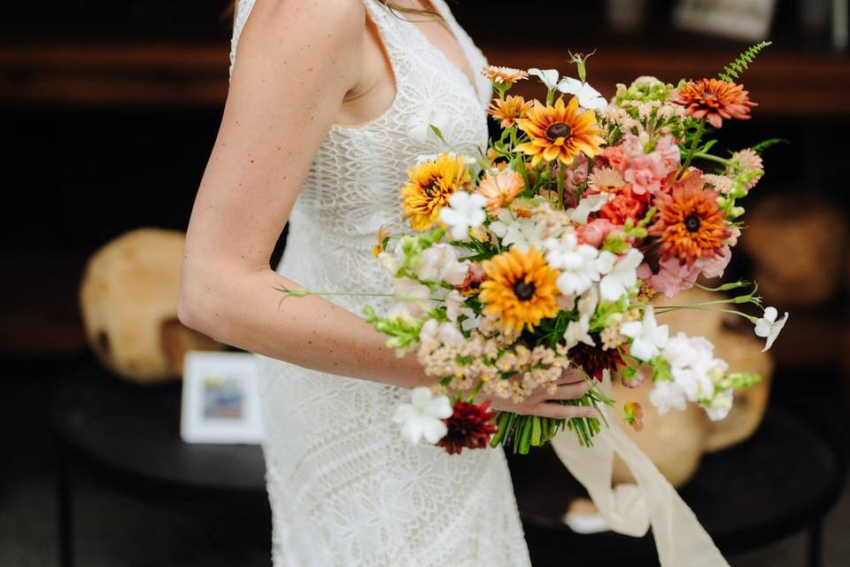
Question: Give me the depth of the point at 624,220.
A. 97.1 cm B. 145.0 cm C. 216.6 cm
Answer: B. 145.0 cm

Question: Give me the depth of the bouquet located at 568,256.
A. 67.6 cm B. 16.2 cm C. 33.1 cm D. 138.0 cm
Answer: D. 138.0 cm

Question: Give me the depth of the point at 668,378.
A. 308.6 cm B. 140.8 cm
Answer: B. 140.8 cm

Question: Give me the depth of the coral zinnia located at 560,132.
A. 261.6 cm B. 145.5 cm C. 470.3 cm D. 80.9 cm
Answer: B. 145.5 cm

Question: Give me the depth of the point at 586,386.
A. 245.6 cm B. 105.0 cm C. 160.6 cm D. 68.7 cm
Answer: C. 160.6 cm

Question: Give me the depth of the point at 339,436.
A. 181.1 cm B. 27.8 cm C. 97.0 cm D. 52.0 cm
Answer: A. 181.1 cm

